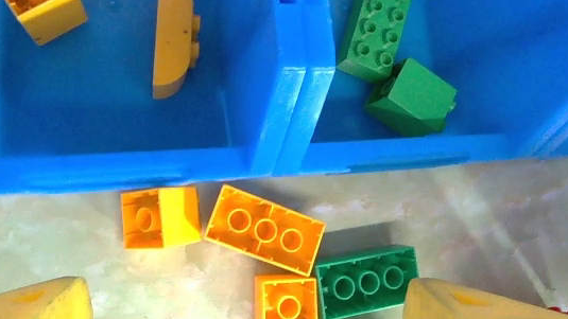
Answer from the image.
Prompt: Look at the green lego at <373, 36>: is the orange lego at <247, 223> to its left or its right in the photo?
Response: left

Prompt: is the small green brick at <413, 103> right of your jaws?
Response: yes

Prompt: Say whether the small green brick at <413, 103> appears up or down from the green lego at <373, 36> in the image.
Response: down

Prompt: For the green lego at <373, 36> to reach the orange lego at <247, 223>, which vertical direction in the image does it need to move?
Response: down

